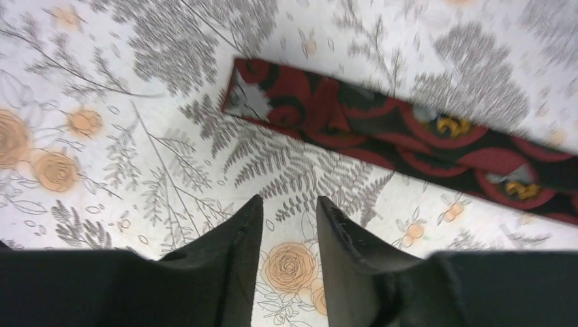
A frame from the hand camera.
the fabric located at (347,119) left/right of gripper ... Right.
fingertip approach distance the fabric located at (347,119) ... 2.8 inches.
